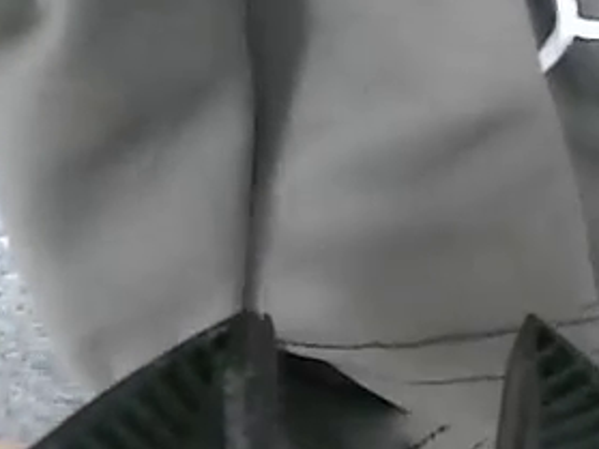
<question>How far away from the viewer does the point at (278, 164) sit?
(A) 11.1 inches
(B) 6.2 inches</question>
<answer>B</answer>
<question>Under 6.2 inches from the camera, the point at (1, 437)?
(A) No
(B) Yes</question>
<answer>A</answer>
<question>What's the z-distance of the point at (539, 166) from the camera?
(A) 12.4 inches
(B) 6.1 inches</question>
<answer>B</answer>
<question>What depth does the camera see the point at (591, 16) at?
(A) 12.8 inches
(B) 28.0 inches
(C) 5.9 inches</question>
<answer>C</answer>
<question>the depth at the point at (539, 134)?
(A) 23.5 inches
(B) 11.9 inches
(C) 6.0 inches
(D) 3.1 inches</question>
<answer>C</answer>
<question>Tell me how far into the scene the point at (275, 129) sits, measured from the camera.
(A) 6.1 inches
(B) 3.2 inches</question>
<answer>A</answer>
